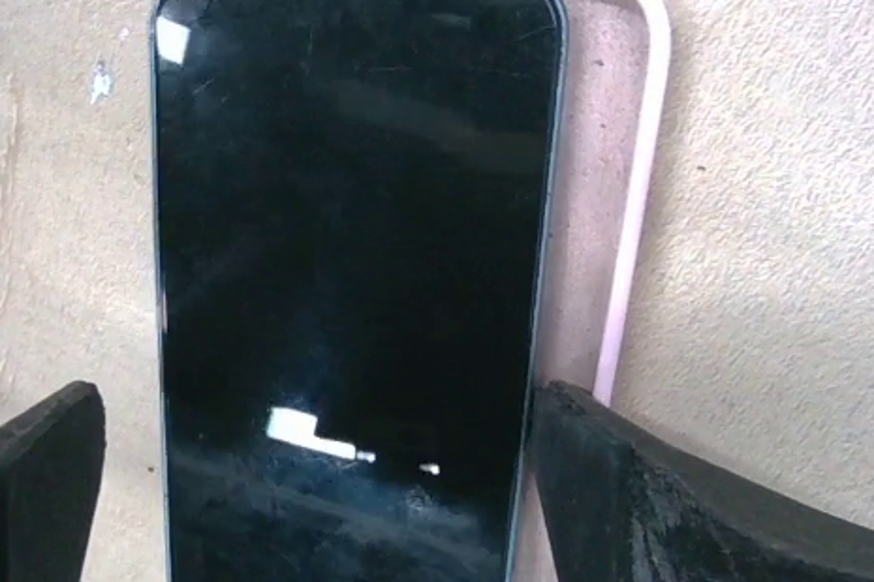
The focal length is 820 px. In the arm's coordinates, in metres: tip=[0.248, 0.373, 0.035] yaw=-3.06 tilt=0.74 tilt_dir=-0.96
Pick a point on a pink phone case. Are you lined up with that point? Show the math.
Pink phone case: at (626, 228)
Spot straight below the gripper: (332, 388)
Offset right in the picture ≈ 0.049 m
Offset up in the picture ≈ 0.031 m
Picture right, in the arm's axes = (cos(yaw), sin(yaw)) = (cos(-3.06), sin(-3.06)) = (-0.997, -0.082)
Picture up, in the arm's axes = (-sin(yaw), cos(yaw)) = (0.082, -0.997)
Move = offset right × picture right + offset up × picture up = 0.049 × (-0.997, -0.082) + 0.031 × (0.082, -0.997) = (-0.046, -0.035) m
New position = tip + move = (0.248, 0.373) + (-0.046, -0.035) = (0.202, 0.338) m
Distance to move = √((-0.046)² + (-0.035)²) = 0.058 m
Lined up (within 0.02 m)? 0.058 ≥ 0.02, so no
